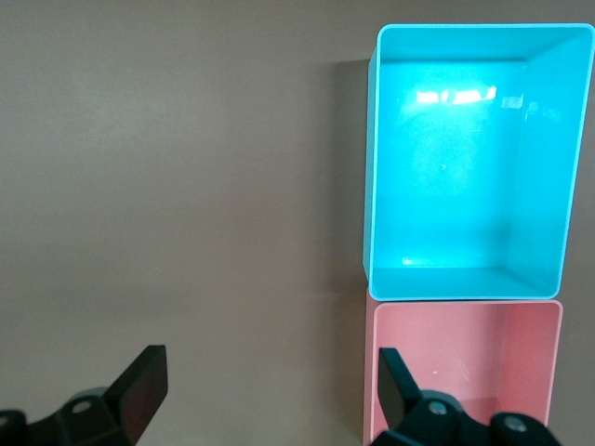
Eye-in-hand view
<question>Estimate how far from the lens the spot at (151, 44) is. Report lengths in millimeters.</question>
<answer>482 mm</answer>
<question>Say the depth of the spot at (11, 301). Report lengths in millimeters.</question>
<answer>549 mm</answer>
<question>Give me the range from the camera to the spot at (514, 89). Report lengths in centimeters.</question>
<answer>49.6 cm</answer>
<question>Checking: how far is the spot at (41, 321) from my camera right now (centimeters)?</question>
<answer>55.6 cm</answer>
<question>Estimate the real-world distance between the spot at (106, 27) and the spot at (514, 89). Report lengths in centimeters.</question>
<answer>56.4 cm</answer>
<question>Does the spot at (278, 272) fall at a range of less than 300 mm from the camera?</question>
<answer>no</answer>
